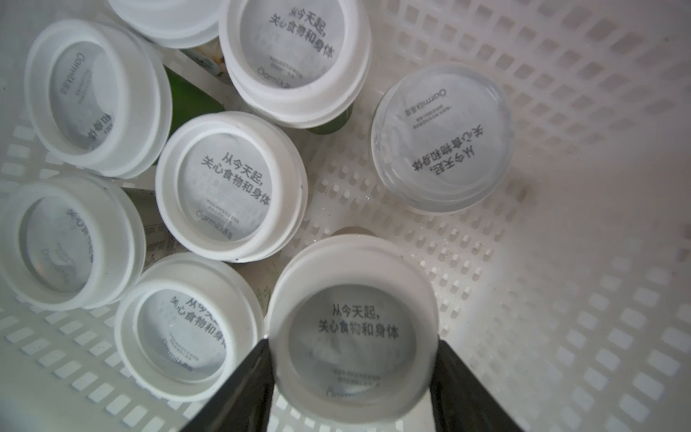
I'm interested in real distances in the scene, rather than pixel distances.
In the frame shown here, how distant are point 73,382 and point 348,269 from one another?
0.498ft

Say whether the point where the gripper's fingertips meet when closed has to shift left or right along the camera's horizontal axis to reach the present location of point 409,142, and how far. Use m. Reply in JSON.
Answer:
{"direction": "right", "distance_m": 0.032}

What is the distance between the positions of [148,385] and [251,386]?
0.09 m

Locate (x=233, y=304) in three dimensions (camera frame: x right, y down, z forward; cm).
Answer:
(-5.5, 4.1, 11.7)

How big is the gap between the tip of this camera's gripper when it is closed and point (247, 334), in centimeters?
5.7

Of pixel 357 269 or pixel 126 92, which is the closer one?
pixel 357 269

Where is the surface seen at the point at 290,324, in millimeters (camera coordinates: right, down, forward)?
(-19, 35, 82)

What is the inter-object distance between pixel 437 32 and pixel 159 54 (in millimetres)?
175

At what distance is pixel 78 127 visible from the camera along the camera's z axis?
0.13m

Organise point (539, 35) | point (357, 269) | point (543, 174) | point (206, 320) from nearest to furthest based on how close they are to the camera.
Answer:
point (357, 269)
point (539, 35)
point (206, 320)
point (543, 174)

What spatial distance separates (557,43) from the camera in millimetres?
105

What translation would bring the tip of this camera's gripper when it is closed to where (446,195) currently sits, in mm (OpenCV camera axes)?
(51, -60, 30)

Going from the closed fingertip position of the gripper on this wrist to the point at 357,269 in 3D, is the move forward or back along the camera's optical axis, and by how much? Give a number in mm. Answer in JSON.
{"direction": "back", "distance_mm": 17}

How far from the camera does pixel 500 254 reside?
181 millimetres

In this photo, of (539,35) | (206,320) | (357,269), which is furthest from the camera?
(206,320)

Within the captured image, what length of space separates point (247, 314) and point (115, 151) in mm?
99

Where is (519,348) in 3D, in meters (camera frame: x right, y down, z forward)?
(0.105, 0.076, 0.147)

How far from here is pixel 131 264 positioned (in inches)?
5.14

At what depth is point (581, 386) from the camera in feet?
0.37

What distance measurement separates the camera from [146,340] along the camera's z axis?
0.411ft

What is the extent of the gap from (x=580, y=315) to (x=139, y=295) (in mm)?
222

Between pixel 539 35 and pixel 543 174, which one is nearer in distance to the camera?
pixel 539 35

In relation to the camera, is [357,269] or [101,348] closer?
[357,269]

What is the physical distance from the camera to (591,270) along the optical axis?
0.419 ft

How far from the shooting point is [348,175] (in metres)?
0.19

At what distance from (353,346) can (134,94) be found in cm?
14.5

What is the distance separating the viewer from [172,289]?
123mm
